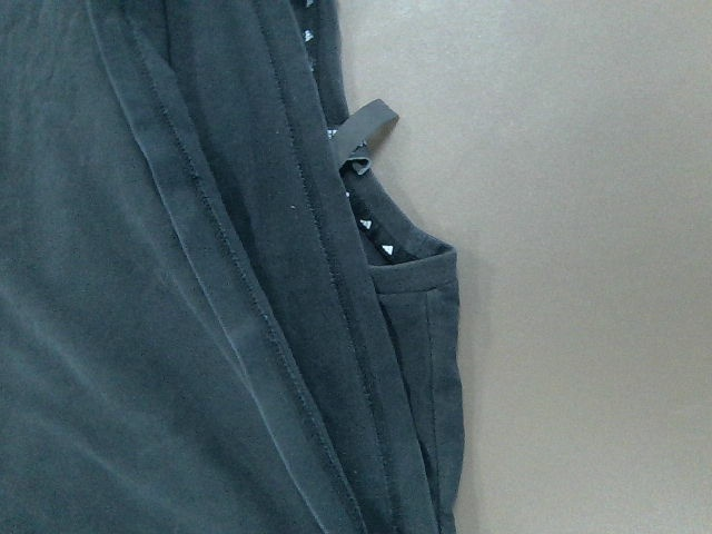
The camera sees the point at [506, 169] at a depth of 0.27 meters.
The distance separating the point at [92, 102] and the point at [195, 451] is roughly 0.20 meters.
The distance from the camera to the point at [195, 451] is 0.27 meters.
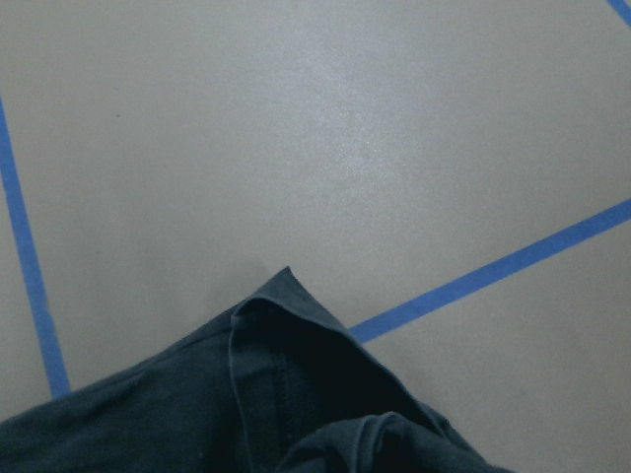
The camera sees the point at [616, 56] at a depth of 0.28 meters.
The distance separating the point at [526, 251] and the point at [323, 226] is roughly 0.11 meters.
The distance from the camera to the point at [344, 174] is 0.26 meters.
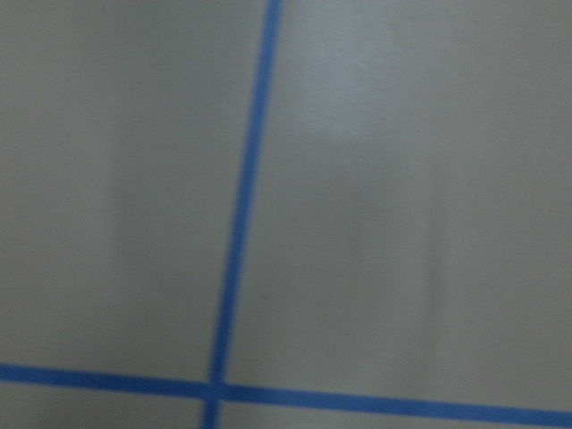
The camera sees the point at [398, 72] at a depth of 0.26 meters.
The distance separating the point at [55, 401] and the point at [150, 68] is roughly 0.20 meters.
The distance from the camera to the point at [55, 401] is 0.23 meters.
